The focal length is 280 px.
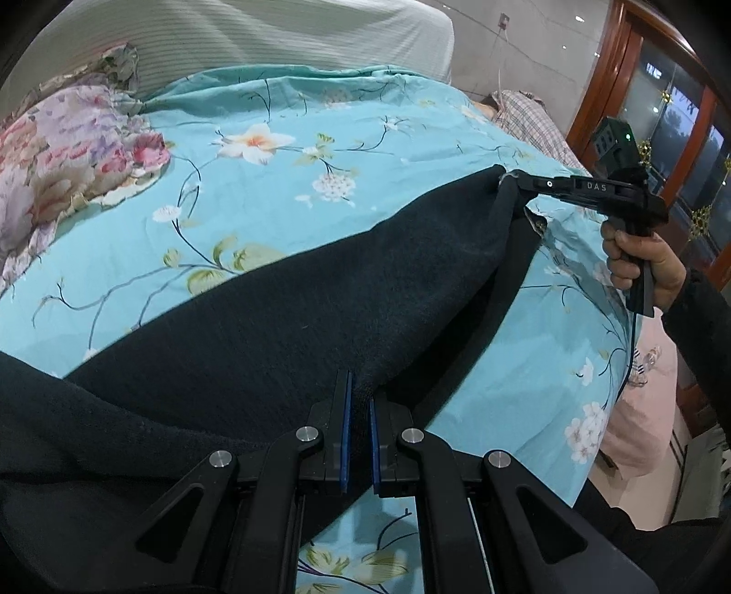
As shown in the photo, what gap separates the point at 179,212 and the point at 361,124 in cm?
29.9

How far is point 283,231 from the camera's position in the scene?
9.18 inches

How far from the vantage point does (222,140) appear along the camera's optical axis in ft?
1.02

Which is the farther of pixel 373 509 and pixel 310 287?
pixel 310 287

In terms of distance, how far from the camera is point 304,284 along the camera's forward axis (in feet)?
0.58

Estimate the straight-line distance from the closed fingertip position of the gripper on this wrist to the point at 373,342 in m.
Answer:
0.03

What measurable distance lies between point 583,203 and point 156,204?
0.46 metres

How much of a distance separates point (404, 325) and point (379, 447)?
92 millimetres

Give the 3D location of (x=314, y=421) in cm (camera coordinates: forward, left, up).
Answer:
(8.5, 1.4, -3.6)

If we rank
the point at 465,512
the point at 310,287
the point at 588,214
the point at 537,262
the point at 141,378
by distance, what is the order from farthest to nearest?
the point at 588,214
the point at 537,262
the point at 310,287
the point at 141,378
the point at 465,512

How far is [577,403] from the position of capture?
0.17m

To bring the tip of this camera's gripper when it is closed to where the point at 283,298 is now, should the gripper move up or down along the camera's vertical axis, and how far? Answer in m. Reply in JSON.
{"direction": "up", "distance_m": 0.041}

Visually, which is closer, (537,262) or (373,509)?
(373,509)

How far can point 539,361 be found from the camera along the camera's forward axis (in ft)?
0.62

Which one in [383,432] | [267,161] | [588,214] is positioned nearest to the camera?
[383,432]

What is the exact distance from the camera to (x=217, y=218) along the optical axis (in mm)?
231

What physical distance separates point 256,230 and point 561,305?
29.0 cm

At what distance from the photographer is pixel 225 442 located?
12.3 cm

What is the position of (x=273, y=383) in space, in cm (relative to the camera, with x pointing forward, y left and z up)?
(14.1, 4.5, -4.0)

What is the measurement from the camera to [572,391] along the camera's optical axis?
17.5cm

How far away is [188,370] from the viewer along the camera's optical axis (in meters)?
0.13

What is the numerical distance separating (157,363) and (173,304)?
0.205 feet

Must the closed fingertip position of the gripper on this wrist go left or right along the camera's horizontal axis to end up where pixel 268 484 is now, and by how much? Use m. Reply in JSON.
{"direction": "left", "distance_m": 0.021}

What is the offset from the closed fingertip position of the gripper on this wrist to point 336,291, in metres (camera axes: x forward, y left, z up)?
(0.047, 0.014, 0.046)

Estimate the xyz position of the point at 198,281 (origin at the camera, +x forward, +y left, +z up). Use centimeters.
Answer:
(18.9, 12.1, 2.1)

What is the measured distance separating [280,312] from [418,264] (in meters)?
0.09

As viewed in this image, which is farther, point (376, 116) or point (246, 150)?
point (376, 116)
